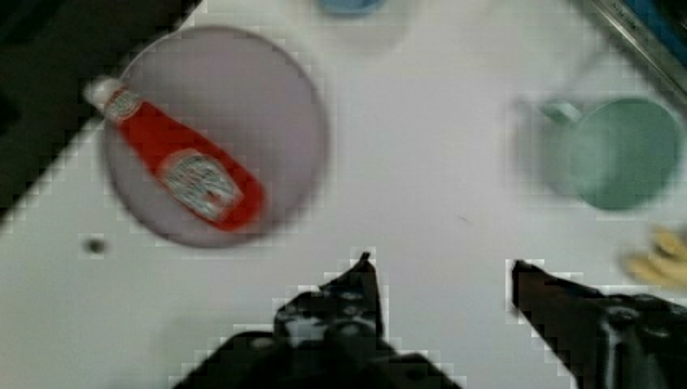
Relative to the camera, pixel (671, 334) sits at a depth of 0.109m.
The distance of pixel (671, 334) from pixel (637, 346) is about 0.007m.
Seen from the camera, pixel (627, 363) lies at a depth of 0.115m.
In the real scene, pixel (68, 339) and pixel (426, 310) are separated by 0.395m, point to point.
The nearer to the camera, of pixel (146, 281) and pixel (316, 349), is pixel (316, 349).
